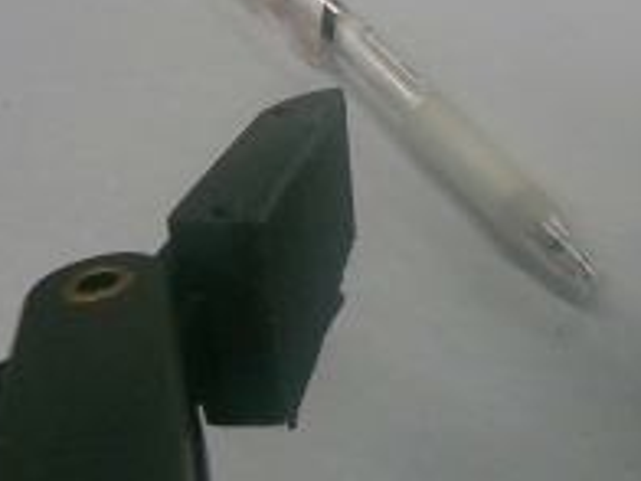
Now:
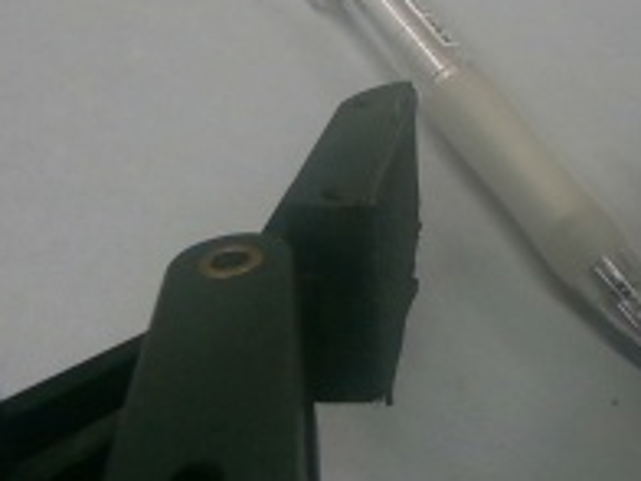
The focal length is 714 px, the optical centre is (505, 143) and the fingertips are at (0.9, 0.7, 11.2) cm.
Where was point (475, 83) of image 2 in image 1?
[439, 105]
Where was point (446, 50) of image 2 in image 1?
[416, 84]
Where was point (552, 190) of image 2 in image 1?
[499, 177]
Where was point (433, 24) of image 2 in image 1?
[405, 67]
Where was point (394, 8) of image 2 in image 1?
[375, 58]
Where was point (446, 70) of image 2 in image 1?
[416, 99]
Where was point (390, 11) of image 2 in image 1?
[372, 61]
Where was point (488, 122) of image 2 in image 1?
[452, 135]
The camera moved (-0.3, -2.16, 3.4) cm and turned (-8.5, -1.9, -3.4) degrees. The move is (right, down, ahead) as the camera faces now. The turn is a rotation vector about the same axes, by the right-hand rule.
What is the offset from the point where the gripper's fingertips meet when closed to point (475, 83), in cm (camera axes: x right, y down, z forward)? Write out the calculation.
Same point in image 1: (439, 105)
Lens distortion: small
Without the rotation = (439, 105) rotated by (8.5, 1.9, 3.4) degrees = (467, -6)
Parallax in y = -6 - 83 = -89 px
Pixels from centre = -6 - 143 = -149 px
Depth = (focal length * move down - pixels from centre * move ahead) / parallax = (714 * (-2.16) - (-149) * 3.4) / (-89) = (-1542.24 - (-506.6)) / (-89) = -1035.64 / (-89) = 11.6 cm
Right of the camera = (x - centre x) * depth / focal length = (475 - 505) * 11.6 / 714 = -0.5 cm
Down from the camera = (y - centre y) * depth / focal length = (83 - 143) * 11.6 / 714 = -1.0 cm
From the fingertips = (right, down, depth) - fingertips = (-0.5, -1.0, 11.6) - (0.9, 0.7, 11.2) = (-1.4, -1.7, 0.4) cm
Would the fingertips close on that exact spot? maybe
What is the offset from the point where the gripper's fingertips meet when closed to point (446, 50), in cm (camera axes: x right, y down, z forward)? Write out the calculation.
Same point in image 1: (416, 84)
Lens distortion: small
Without the rotation = (416, 84) rotated by (8.5, 1.9, 3.4) degrees = (445, -29)
Parallax in y = -29 - 50 = -79 px
Pixels from centre = -29 - 143 = -172 px
Depth = (focal length * move down - pixels from centre * move ahead) / parallax = (714 * (-2.16) - (-172) * 3.4) / (-79) = (-1542.24 - (-584.8)) / (-79) = -957.44 / (-79) = 12.1 cm
Right of the camera = (x - centre x) * depth / focal length = (446 - 505) * 12.1 / 714 = -1.0 cm
Down from the camera = (y - centre y) * depth / focal length = (50 - 143) * 12.1 / 714 = -1.6 cm
From the fingertips = (right, down, depth) - fingertips = (-1.0, -1.6, 12.1) - (0.9, 0.7, 11.2) = (-1.9, -2.3, 0.9) cm
Would the fingertips close on that exact spot? no
